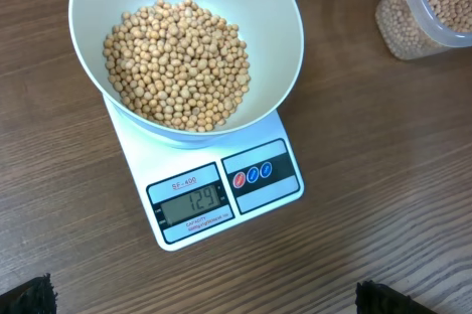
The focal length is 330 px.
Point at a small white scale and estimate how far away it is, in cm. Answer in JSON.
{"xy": [211, 185], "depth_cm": 29.9}
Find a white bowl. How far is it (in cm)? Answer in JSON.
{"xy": [268, 19], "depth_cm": 27.4}
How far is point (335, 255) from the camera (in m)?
0.333
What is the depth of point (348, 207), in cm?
34.5
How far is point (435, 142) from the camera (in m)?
0.383
